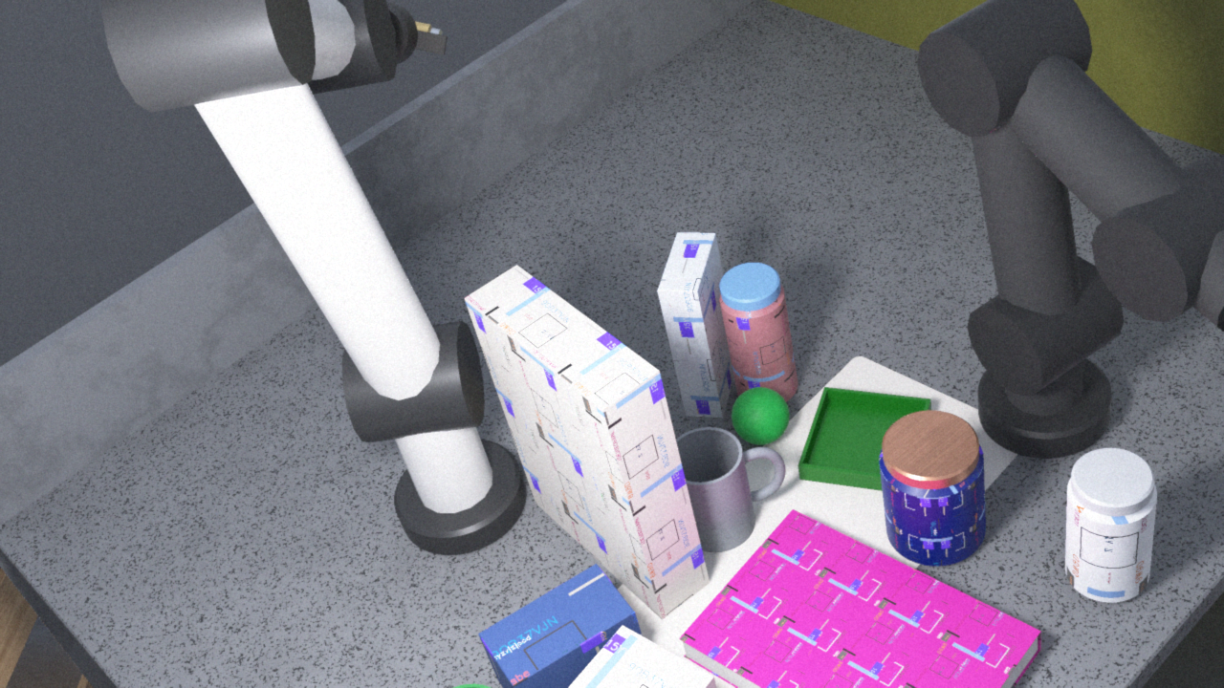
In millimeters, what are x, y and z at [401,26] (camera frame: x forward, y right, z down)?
(1440, -210, -316)

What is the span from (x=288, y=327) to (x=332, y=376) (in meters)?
0.12

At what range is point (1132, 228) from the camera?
109.2cm

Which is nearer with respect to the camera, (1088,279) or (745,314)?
(1088,279)

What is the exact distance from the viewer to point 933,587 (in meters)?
1.24

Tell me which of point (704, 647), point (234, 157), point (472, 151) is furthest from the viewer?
point (472, 151)

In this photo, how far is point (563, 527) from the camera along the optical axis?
1402mm

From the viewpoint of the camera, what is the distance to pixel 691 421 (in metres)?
1.48

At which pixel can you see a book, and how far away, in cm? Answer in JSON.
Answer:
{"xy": [851, 622], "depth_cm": 123.2}

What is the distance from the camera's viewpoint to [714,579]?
1327 mm

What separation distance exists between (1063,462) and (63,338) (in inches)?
40.14

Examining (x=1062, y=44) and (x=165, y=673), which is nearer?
(x=1062, y=44)

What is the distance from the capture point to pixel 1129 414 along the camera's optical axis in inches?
54.11

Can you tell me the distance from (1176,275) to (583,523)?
22.02 inches

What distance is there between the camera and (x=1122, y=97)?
1679 mm

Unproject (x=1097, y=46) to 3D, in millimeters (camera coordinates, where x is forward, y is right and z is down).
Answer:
(1662, 557, -342)

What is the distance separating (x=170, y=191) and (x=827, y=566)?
88.98 inches

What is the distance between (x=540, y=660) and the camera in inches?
47.56
